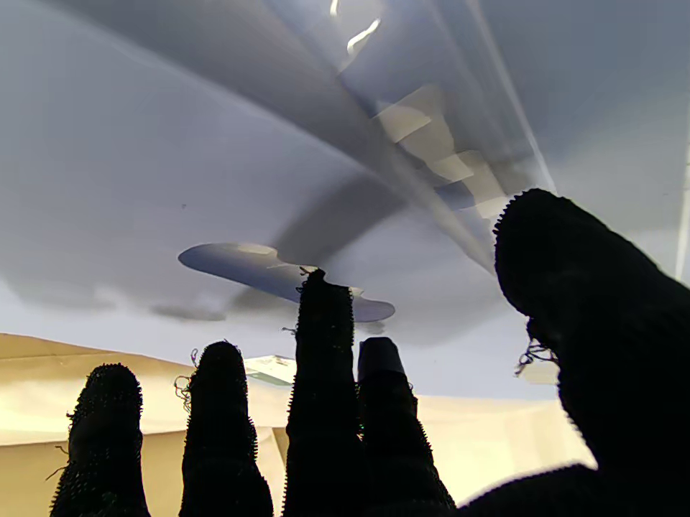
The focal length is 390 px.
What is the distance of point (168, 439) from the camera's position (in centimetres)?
36.9

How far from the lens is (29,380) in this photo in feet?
1.14

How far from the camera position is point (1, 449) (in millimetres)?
322

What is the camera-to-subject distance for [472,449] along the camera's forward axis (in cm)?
47.4

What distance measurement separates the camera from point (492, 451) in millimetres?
484

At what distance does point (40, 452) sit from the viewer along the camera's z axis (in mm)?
329

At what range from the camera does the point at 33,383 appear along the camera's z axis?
1.140 feet

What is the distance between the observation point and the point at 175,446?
0.37 m
